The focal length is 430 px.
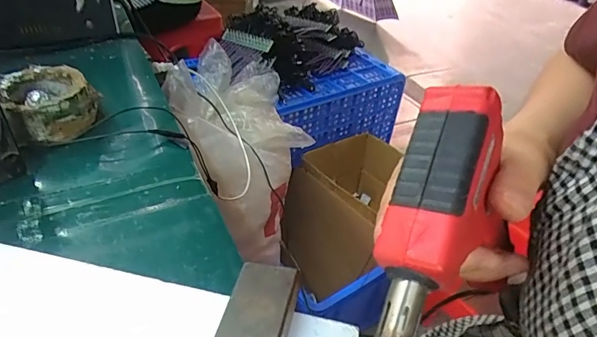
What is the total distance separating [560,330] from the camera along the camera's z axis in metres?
0.17

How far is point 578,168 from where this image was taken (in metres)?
0.20

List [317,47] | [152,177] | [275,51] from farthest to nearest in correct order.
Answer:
[317,47], [275,51], [152,177]

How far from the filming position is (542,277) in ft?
0.65

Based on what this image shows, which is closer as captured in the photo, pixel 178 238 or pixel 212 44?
pixel 178 238

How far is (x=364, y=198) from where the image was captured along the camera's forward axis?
4.378 feet

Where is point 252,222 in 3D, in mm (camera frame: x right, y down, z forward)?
(-82, 96, 750)

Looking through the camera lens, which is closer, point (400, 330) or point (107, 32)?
point (400, 330)

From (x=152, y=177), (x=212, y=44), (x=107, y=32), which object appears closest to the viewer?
(x=152, y=177)

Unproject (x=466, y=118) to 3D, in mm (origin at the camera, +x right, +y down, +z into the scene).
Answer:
(65, -19, 168)

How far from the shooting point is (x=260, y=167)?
73.8 centimetres

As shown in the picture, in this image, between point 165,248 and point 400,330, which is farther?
point 165,248

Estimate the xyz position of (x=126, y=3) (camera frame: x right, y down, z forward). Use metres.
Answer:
(-0.276, -0.264, 0.680)

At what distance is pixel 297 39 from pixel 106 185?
0.91m

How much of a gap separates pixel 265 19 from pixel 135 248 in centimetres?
91.7

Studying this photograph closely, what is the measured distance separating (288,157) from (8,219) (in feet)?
2.03

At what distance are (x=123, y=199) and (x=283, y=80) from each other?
32.21 inches

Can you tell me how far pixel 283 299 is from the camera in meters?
0.20

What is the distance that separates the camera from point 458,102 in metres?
0.17

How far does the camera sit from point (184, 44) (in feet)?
4.42

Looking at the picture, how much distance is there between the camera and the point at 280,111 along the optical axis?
105.6 cm

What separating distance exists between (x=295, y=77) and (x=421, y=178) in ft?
3.25

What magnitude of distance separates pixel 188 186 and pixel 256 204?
40.2cm
